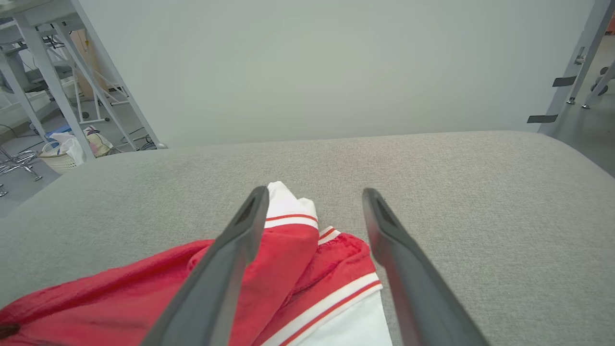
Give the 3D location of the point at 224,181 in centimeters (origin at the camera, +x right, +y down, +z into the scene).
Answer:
(-13.7, 1.7, 38.8)

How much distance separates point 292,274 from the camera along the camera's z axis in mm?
214

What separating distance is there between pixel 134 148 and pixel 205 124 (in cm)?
100.5

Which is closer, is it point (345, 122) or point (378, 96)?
point (378, 96)

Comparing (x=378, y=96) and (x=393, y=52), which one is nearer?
(x=393, y=52)

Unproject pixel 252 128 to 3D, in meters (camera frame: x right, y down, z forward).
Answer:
(-0.173, -0.137, 0.747)

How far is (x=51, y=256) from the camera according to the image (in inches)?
12.45

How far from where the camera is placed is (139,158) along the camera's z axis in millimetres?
529

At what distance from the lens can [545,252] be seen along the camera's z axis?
23.0 centimetres

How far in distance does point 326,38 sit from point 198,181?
43.2 cm

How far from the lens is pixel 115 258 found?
0.966 feet

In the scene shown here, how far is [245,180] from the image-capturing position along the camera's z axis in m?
0.384

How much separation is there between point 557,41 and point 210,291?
76.4cm

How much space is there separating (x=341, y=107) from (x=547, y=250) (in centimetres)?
51.8

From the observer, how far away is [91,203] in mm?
399

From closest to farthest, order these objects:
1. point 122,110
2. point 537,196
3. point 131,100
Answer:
1. point 537,196
2. point 131,100
3. point 122,110

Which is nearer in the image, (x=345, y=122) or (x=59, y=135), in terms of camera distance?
(x=345, y=122)

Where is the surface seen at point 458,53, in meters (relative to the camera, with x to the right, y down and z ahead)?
(0.342, -0.269, 0.523)

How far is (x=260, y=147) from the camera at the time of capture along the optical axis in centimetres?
48.6

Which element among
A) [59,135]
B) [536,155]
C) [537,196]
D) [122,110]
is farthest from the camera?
[122,110]

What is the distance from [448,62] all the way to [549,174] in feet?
1.114

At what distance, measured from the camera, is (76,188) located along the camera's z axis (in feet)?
1.498

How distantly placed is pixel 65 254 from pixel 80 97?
8.696ft
